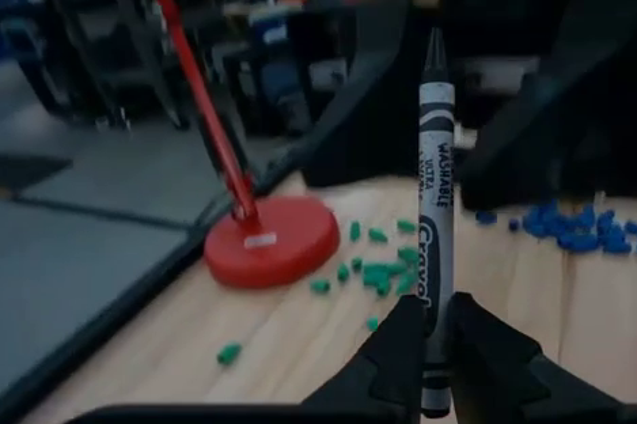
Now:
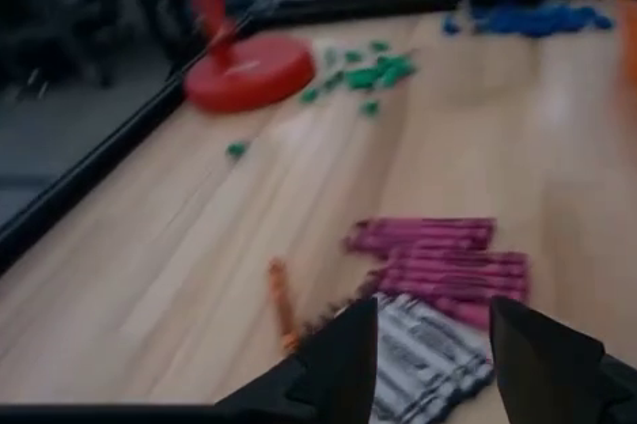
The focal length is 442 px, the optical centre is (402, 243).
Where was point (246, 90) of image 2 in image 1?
[258, 271]
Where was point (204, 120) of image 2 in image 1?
[217, 288]
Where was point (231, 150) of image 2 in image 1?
[221, 356]
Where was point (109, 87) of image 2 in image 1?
[185, 129]
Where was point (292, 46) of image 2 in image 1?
[317, 219]
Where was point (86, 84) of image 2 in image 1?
[167, 123]
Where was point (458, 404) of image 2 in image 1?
out of view
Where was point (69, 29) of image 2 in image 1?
[162, 75]
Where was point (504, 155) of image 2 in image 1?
out of view
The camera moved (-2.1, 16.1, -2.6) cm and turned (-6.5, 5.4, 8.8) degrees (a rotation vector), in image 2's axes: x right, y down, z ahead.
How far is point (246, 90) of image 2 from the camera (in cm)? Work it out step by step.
Match in image 1: (258, 271)
Lens distortion: small
Without the rotation = (258, 271) rotated by (6.5, -5.4, -8.8) degrees = (213, 247)
Shift in y = 247 - 90 = 157 px
Pixels from centre = 247 - 243 = 4 px
Depth = (focal length · move down - pixels from centre · move ahead) / shift = (442 · 16.1 - 4 · (-2.6)) / 157 = (7116.2 - (-10.4)) / 157 = 7126.6 / 157 = 45.4 cm
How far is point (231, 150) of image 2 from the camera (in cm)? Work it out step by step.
Match in image 1: (221, 356)
Lens distortion: small
Without the rotation = (221, 356) rotated by (6.5, -5.4, -8.8) degrees = (192, 337)
Shift in y = 337 - 150 = 187 px
Pixels from centre = 337 - 243 = 94 px
Depth = (focal length · move down - pixels from centre · move ahead) / shift = (442 · 16.1 - 94 · (-2.6)) / 187 = (7116.2 - (-244.4)) / 187 = 7360.6 / 187 = 39.4 cm
